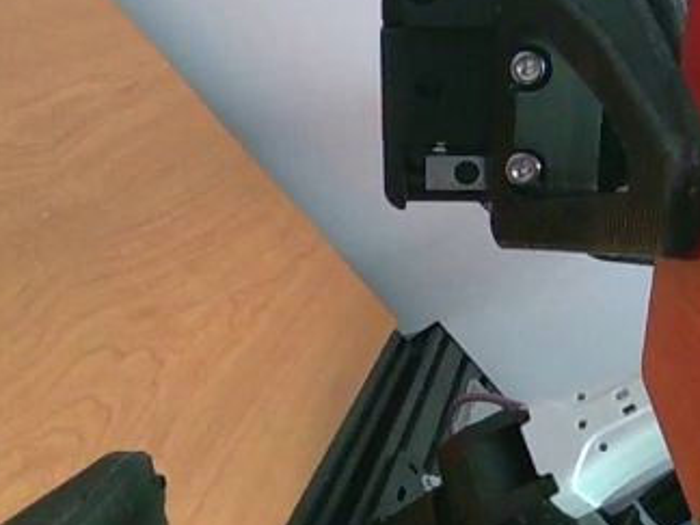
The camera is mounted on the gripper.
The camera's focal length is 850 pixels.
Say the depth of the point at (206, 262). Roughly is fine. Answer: about 26 inches
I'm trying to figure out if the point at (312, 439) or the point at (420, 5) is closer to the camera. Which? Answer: the point at (420, 5)
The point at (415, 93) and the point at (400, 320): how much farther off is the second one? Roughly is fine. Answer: about 27 inches
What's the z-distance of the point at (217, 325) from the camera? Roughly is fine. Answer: about 25 inches
